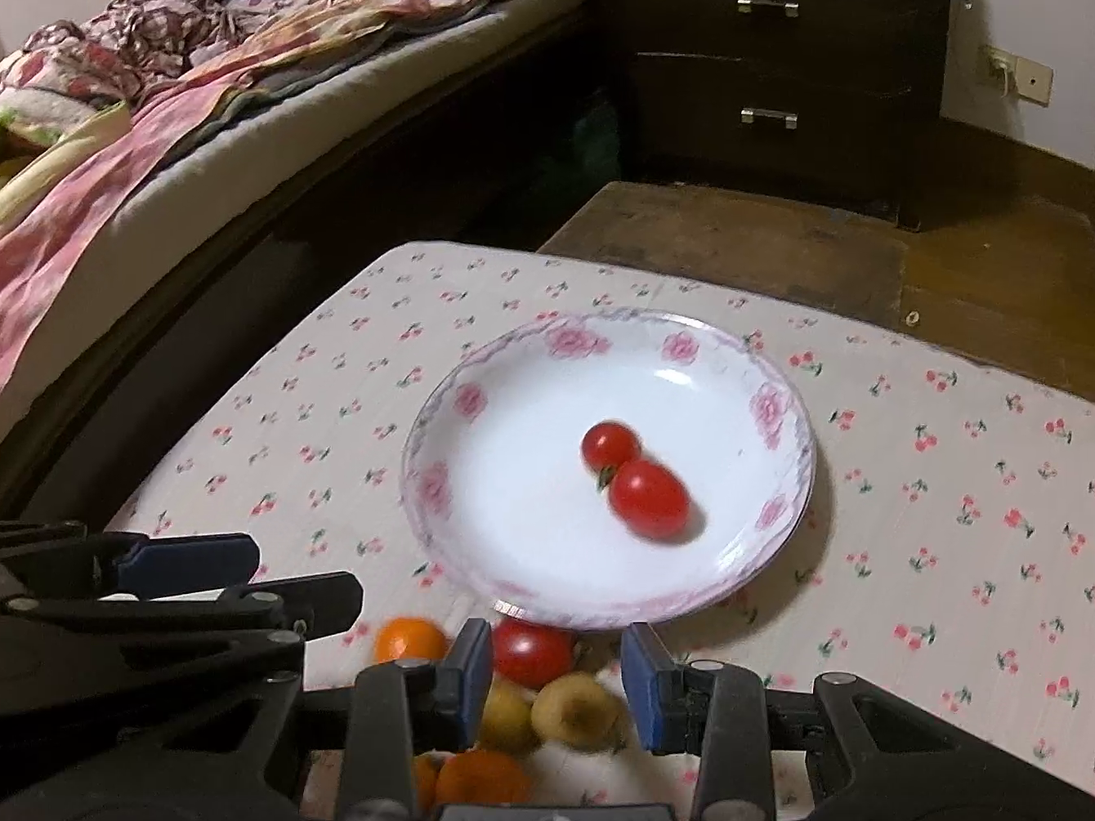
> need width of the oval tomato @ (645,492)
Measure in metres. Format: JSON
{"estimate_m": 0.037}
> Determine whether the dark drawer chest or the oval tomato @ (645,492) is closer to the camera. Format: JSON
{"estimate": "oval tomato"}
